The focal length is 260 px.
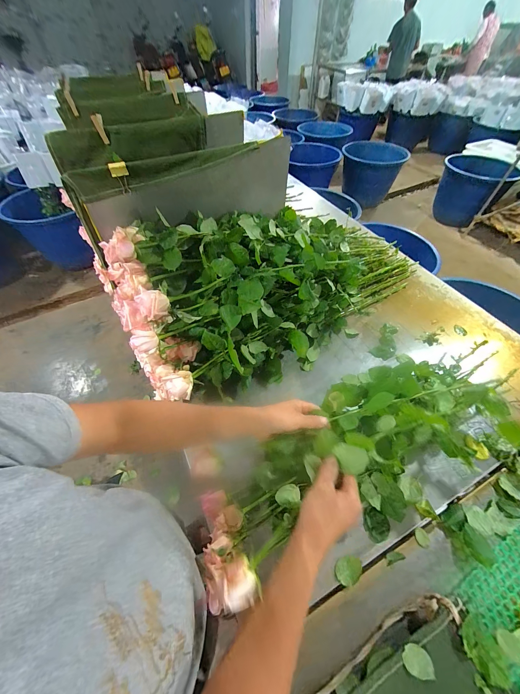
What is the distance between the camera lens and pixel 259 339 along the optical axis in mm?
645

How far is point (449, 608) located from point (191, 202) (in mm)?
983

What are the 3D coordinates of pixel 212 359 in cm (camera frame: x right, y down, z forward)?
(-10.4, 2.8, 56.8)

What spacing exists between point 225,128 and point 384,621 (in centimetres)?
124.9

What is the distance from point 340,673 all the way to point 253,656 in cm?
22.8

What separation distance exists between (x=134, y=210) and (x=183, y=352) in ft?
1.174

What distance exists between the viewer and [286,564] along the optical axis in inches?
12.46

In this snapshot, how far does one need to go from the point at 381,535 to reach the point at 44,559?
0.512m

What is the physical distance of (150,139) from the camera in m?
0.734

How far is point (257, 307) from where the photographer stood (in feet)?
1.741

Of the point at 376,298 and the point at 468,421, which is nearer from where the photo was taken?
the point at 468,421

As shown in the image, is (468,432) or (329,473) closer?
(329,473)

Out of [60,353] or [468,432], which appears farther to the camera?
[60,353]

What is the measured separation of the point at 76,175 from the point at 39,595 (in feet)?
2.094

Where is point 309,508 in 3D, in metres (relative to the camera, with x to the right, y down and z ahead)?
(0.066, 0.214, 0.344)

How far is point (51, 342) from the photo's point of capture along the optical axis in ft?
5.717

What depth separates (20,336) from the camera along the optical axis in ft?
5.660

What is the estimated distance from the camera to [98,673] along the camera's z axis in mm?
178

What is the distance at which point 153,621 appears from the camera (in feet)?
0.818

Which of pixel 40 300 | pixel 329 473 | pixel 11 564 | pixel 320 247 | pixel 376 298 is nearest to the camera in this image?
pixel 11 564

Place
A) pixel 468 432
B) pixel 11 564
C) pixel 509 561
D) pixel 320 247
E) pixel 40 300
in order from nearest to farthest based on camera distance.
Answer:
pixel 11 564 → pixel 509 561 → pixel 468 432 → pixel 320 247 → pixel 40 300

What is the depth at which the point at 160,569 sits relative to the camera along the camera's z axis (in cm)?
31.3

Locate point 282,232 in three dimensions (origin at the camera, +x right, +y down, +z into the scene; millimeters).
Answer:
(61, -311, 701)
